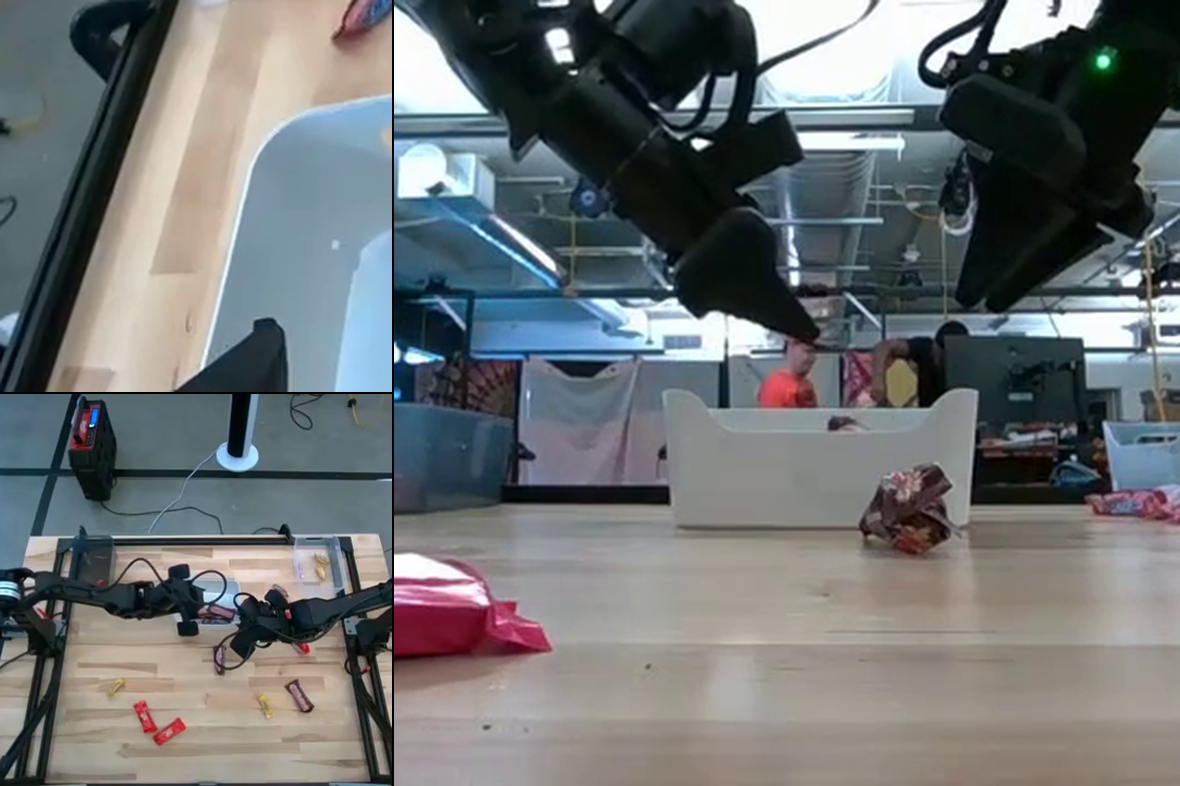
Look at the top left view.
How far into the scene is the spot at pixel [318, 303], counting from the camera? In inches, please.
approximately 9.2 inches

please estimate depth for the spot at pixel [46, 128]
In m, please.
approximately 2.351 meters

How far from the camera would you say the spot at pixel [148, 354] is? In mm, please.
approximately 313 millimeters

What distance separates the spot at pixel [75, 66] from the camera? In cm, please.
approximately 245.2 centimeters

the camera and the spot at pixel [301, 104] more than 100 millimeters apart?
yes

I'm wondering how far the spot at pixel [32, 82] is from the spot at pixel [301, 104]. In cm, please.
approximately 240.5 centimeters

